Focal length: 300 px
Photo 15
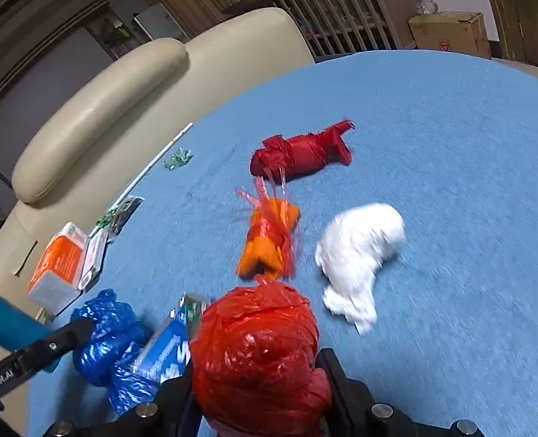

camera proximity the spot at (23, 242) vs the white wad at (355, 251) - The white wad at (355, 251)
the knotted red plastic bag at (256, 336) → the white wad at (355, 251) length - 3.4 inches
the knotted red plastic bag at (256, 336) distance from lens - 3.3 inches
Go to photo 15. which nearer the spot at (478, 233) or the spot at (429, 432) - The spot at (429, 432)
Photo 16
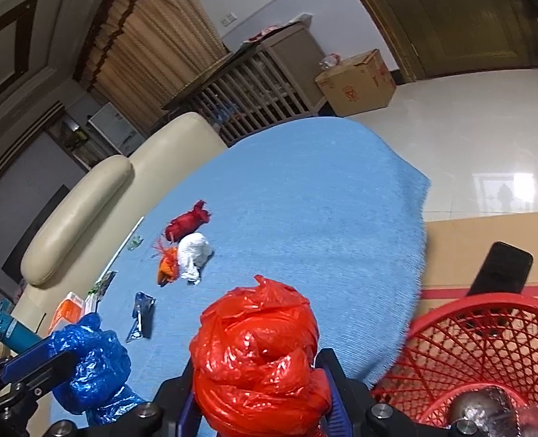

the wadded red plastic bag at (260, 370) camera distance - 3.2 inches
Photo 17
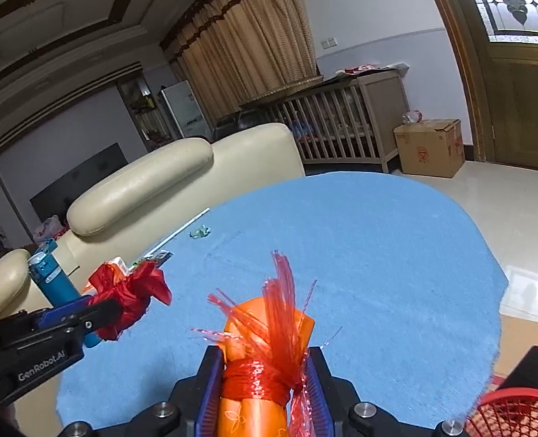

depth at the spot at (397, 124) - 85.9 inches
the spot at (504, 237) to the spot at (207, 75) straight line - 162.7 inches
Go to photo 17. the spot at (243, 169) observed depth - 42.2 inches
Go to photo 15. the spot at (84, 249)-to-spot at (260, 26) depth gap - 10.6 inches
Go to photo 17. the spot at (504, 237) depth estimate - 47.1 inches
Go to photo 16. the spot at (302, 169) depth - 18.1 inches
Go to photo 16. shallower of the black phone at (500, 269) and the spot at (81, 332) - The spot at (81, 332)
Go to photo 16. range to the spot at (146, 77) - 132.1 inches
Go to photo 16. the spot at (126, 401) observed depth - 6.0 inches
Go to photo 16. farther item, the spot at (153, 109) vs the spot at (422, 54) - The spot at (153, 109)
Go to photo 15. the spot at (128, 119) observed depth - 23.7 inches
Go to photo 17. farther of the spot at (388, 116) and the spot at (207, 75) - The spot at (207, 75)
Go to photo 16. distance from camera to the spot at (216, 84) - 89.6 inches
